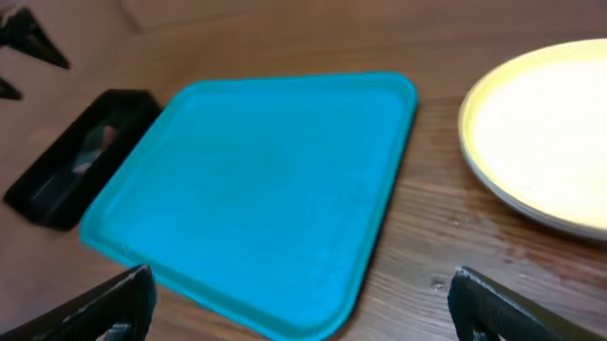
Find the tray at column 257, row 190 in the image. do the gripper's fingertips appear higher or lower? lower
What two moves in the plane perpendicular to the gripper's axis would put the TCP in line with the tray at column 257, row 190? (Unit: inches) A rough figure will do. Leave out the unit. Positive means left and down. [+2, +4]
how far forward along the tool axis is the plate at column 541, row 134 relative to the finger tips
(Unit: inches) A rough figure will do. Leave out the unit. 7
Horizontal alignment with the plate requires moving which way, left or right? right
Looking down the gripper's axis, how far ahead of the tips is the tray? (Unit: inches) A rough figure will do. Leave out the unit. 9
